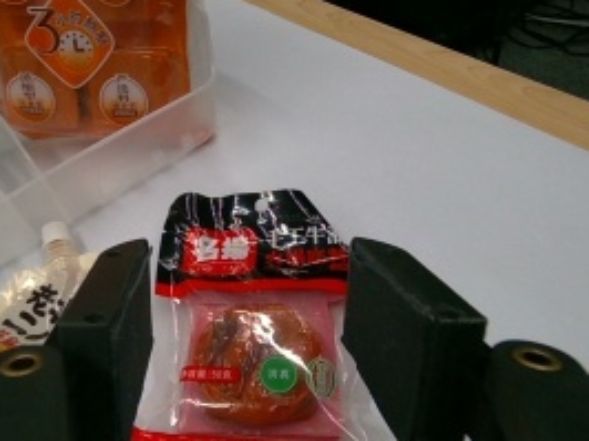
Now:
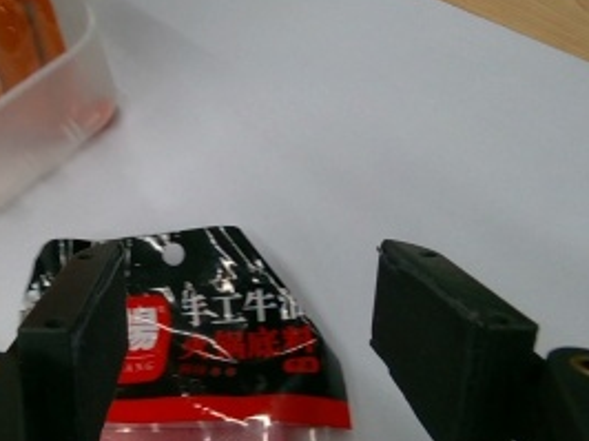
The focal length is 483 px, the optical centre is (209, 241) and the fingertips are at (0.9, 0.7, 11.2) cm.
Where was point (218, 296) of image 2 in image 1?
[289, 229]
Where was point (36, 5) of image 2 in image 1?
[179, 61]
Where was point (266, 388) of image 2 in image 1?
[318, 278]
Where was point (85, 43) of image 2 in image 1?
[205, 87]
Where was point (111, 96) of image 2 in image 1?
[212, 124]
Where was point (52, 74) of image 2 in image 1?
[182, 102]
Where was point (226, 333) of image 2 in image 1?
[293, 250]
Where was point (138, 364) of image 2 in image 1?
[236, 265]
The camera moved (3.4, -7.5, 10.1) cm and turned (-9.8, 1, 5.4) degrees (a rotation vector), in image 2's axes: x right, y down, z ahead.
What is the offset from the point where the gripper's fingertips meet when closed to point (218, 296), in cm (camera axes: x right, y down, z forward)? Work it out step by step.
Same point in image 1: (289, 229)
Lens distortion: small
Without the rotation = (289, 229) rotated by (9.8, -1, -5.4) degrees = (276, 138)
Disparity in y = 138 − 296 = -158 px
Pixels from centre = 138 − 241 = -103 px
Depth = (focal length × move down − pixels from centre × move ahead) ÷ disparity = (483 × (-7.5) − (-103) × 10.1) ÷ (-158) = (-3622.5 − (-1040.3)) ÷ (-158) = -2582.2 ÷ (-158) = 16.3 cm
Right of the camera = (x − centre x) × depth ÷ focal length = (218 − 209) × 16.3 ÷ 483 = 0.3 cm
Down from the camera = (y − centre y) × depth ÷ focal length = (296 − 241) × 16.3 ÷ 483 = 1.9 cm
From the fingertips = (right, down, depth) − fingertips = (0.3, 1.9, 16.3) − (0.9, 0.7, 11.2) = (-0.6, 1.2, 5.1) cm
Between the fingers? no
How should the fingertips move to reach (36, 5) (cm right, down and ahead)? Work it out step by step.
Same point in image 1: (179, 61)
Lens distortion: small
Without the rotation = (179, 61) rotated by (9.8, -1, -5.4) degrees = (145, -36)
Disparity in x = 145 − 36 = 109 px
Pixels from centre = 145 − 209 = -64 px
Depth = (focal length × move right − pixels from centre × move ahead) ÷ disparity = (483 × 3.4 − (-64) × 10.1) ÷ 109 = (1642.2 − (-646.4)) ÷ 109 = 2288.6 ÷ 109 = 21.0 cm
Right of the camera ≈ -7.6 cm
Down from the camera ≈ -10.4 cm
From the fingertips = (right, down, depth) − fingertips = (-7.6, -10.4, 21.0) − (0.9, 0.7, 11.2) = (-8.5, -11.1, 9.8) cm
Between the fingers? no
